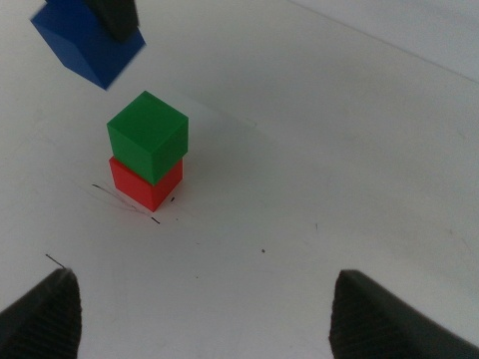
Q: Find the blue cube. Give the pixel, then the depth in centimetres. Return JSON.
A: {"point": [87, 49], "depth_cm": 29}
